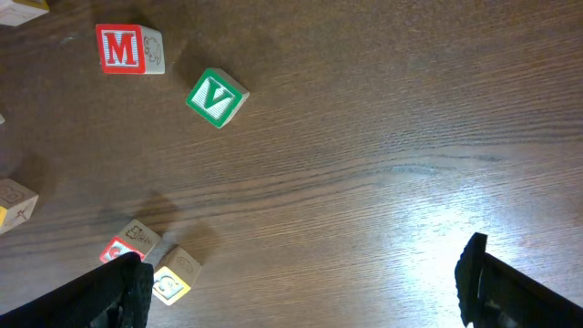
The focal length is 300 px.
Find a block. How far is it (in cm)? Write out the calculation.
Pixel: (217, 97)
Opposite edges: (197, 82), (236, 111)
Apparent size = √((236 - 197)² + (111 - 82)²) = 49 px
Actual size ≈ 3.3 cm
Depth = focal length × actual size / apparent size = 300 × 3.3 / 49 = 20.2 cm
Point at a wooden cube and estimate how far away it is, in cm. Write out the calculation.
Pixel: (178, 268)
Opposite edges: (160, 263), (188, 291)
Apparent size = √((188 - 160)² + (291 - 263)²) = 40 px
Actual size ≈ 3.3 cm
Depth = focal length × actual size / apparent size = 300 × 3.3 / 40 = 24.8 cm
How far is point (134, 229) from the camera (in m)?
0.257
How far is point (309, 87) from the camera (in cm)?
22.8
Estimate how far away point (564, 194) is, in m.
0.247
